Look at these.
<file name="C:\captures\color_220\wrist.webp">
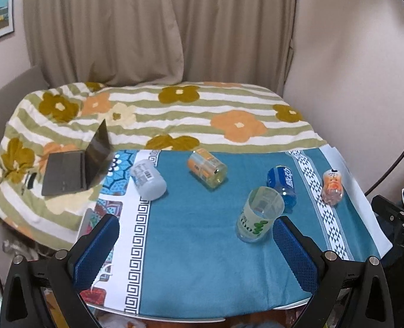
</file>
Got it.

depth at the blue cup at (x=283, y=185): 35.3 centimeters
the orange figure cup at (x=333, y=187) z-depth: 36.2 centimeters
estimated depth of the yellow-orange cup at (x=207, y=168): 38.9 centimeters
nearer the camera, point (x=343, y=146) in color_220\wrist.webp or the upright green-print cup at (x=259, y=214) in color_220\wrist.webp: the upright green-print cup at (x=259, y=214) in color_220\wrist.webp
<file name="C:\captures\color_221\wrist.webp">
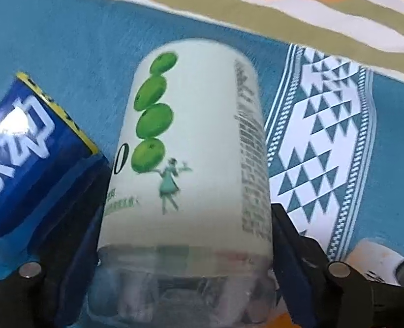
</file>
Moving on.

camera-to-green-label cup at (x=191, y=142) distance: 9.3 centimeters
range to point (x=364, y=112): 18.0 centimeters
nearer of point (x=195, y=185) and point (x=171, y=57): point (x=195, y=185)
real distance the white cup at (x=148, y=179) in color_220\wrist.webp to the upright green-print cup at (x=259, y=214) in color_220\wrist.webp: 21.7 centimeters
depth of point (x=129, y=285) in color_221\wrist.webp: 8.0 centimeters
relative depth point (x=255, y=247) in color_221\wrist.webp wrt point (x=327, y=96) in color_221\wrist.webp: -9.6 centimeters
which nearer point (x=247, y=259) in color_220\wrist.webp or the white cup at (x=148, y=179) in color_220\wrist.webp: point (x=247, y=259) in color_220\wrist.webp
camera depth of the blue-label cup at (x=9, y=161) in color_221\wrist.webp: 9.9 centimeters
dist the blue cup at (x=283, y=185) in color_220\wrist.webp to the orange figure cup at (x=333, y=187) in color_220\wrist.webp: 15.6 centimeters
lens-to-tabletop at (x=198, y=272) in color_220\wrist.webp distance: 28.3 centimeters
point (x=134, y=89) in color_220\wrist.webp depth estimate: 113.1 centimeters
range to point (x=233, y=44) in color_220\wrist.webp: 120.5 centimeters
